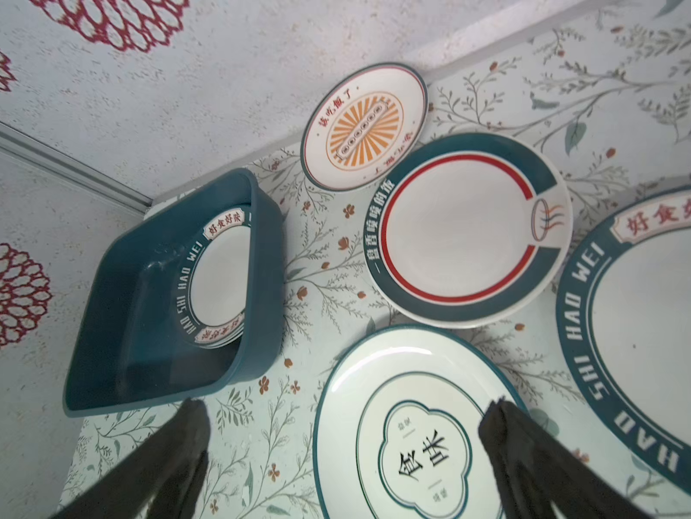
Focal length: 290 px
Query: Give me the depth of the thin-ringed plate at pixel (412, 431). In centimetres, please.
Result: 24.5cm
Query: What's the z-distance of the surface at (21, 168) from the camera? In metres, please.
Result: 0.529m
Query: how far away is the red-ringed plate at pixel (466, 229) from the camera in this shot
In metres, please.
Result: 0.269m
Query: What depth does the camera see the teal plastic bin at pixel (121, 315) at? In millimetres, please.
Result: 488mm
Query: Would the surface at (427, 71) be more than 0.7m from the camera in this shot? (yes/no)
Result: no
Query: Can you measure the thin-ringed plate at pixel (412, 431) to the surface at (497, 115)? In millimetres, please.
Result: 297mm
